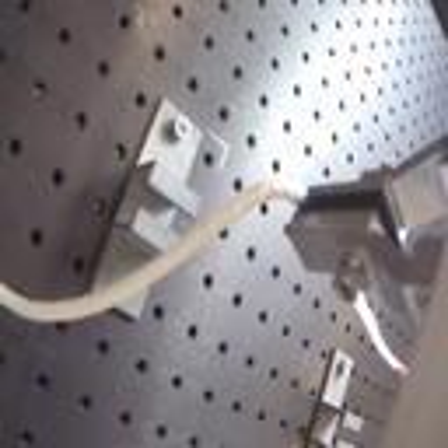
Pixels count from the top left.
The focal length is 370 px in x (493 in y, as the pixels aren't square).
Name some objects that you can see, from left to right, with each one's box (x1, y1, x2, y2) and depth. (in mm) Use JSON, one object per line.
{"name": "gray metal bracket", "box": [91, 98, 203, 318], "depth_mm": 160}
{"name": "gray metal bracket", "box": [304, 350, 354, 448], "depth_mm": 269}

